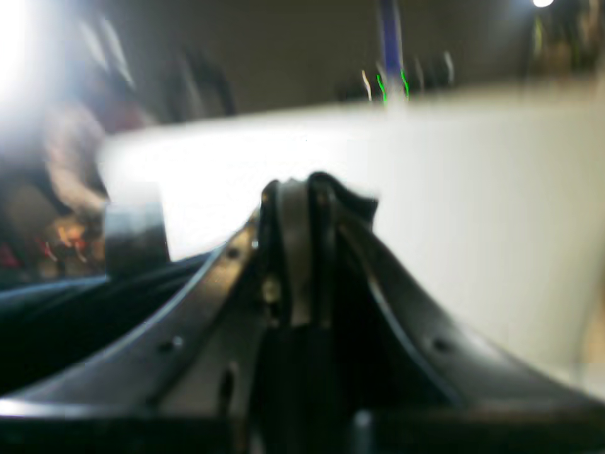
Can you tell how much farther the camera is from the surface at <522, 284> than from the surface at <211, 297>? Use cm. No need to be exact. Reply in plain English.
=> The surface at <522, 284> is 38 cm farther back.
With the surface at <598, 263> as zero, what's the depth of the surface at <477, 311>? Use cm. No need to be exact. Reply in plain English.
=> 7 cm farther.
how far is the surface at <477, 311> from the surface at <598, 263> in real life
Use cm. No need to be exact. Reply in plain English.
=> ~16 cm
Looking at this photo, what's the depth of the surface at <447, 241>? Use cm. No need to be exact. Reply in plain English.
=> 44 cm or so.
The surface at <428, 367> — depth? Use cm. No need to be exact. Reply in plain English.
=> Depth: 5 cm.
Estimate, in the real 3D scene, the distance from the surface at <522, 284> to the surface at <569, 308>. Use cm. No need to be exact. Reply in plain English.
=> About 8 cm.
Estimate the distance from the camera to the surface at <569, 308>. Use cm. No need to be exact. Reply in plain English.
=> 46 cm.
